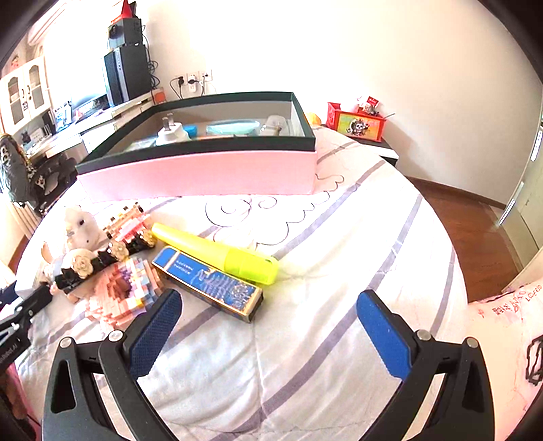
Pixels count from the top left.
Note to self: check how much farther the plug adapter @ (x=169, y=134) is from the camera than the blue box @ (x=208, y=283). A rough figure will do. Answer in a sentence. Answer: The depth of the plug adapter @ (x=169, y=134) minus the depth of the blue box @ (x=208, y=283) comes out to 6 cm.
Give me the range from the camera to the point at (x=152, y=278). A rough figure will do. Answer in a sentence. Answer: The point at (x=152, y=278) sits 12 cm from the camera.
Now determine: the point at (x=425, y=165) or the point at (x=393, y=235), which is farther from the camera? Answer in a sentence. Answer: Between the point at (x=393, y=235) and the point at (x=425, y=165), the one that lies farther from the camera is the point at (x=425, y=165).
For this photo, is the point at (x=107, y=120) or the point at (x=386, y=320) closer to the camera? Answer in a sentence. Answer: Comparing the point at (x=107, y=120) and the point at (x=386, y=320), the smaller distance from the camera belongs to the point at (x=386, y=320).
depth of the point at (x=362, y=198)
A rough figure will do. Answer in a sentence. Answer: The z-distance from the camera to the point at (x=362, y=198) is 19 cm.
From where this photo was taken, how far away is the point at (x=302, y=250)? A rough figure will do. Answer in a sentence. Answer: In camera coordinates, the point at (x=302, y=250) has a depth of 15 cm.
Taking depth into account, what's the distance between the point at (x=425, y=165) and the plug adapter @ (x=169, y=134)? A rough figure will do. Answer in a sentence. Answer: In the real scene, the point at (x=425, y=165) and the plug adapter @ (x=169, y=134) are separated by 186 cm, point to point.
